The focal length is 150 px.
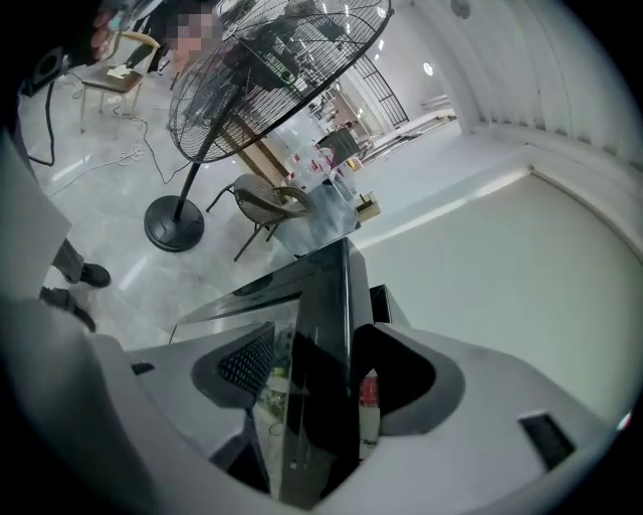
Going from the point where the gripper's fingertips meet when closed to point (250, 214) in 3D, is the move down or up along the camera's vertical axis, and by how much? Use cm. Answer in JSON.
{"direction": "up", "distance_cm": 28.3}

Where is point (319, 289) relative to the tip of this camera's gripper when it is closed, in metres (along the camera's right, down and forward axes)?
(0.003, -0.024, 0.007)

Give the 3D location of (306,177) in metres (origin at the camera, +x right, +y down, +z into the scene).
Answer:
(-0.218, -0.879, 1.713)

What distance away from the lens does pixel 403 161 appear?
6.400ft

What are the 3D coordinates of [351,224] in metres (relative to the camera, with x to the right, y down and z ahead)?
(0.238, -0.238, 1.365)

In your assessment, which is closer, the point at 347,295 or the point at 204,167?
the point at 347,295

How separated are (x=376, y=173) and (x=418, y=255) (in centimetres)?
181.1

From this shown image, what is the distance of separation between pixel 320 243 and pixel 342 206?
17.88 inches

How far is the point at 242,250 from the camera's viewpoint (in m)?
1.031

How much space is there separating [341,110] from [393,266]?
21.693 feet

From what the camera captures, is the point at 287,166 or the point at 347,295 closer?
the point at 347,295

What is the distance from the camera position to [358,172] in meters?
3.085

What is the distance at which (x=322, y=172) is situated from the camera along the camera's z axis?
1.731 metres

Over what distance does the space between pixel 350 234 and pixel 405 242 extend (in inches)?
19.83

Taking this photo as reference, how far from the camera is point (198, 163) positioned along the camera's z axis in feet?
1.604

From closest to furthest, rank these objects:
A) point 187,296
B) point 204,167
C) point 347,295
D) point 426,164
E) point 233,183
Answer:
point 347,295, point 187,296, point 233,183, point 204,167, point 426,164

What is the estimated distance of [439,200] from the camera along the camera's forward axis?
1.055 m

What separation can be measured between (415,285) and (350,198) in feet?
3.396

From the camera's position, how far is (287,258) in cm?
158.3

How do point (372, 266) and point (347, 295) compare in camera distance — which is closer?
point (347, 295)

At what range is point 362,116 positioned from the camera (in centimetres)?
468.2

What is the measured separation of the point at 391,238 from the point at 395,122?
6311 millimetres

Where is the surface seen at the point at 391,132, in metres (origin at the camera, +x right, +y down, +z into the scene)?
(2.610, -4.675, 4.819)

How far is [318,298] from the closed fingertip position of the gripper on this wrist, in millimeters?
18

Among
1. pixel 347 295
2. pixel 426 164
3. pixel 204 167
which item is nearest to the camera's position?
pixel 347 295

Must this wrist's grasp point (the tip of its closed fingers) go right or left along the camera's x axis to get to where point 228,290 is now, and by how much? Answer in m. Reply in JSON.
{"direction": "left", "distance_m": 0.660}

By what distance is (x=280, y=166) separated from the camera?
187.1 centimetres
